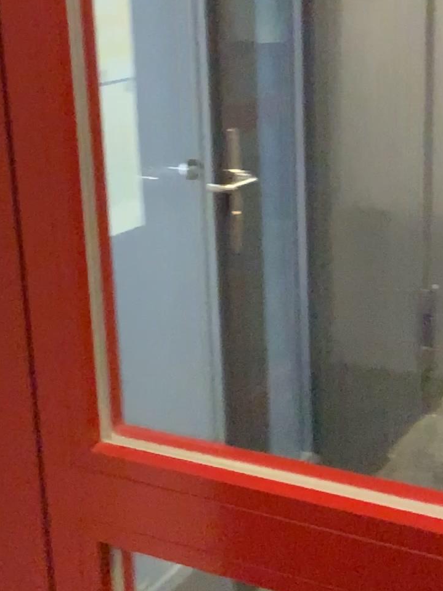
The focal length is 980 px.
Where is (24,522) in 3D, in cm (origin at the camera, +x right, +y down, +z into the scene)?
(-19, 22, 96)

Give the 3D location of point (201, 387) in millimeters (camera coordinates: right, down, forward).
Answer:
(-35, 156, 1690)

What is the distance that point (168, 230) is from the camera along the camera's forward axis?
4.73ft

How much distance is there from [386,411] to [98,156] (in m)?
2.24

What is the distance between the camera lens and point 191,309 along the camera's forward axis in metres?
1.57

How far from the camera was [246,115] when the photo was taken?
2.19m

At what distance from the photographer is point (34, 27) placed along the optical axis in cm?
77

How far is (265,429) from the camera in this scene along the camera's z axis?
2.59 metres

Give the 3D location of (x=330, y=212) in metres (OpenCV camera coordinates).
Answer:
(0.31, -0.23, 2.76)

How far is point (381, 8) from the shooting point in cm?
257

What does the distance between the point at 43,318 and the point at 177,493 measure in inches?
7.5

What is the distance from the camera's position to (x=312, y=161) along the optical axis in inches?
105

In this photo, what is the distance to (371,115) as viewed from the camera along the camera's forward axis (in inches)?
104

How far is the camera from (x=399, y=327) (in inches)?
113
